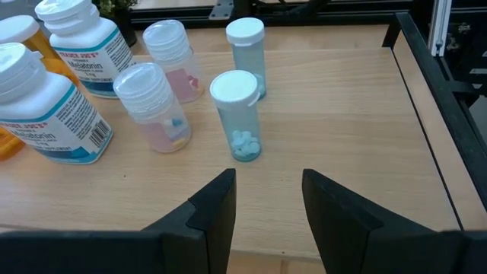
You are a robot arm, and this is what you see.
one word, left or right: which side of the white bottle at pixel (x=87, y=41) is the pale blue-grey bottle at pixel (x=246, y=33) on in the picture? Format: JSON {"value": "right"}
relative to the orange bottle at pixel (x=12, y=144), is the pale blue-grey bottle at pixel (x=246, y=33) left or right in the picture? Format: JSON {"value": "right"}
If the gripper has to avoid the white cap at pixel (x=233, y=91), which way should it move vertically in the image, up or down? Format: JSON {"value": "down"}
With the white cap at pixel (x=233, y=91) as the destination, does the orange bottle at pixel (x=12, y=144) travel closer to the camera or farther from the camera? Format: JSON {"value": "closer"}
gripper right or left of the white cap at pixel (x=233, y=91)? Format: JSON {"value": "right"}
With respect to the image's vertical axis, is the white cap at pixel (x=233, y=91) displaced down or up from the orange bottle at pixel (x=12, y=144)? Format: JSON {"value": "up"}
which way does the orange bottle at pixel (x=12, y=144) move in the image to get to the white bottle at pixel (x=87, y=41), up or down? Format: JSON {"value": "up"}
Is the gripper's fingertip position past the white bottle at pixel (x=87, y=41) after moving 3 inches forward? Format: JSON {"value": false}
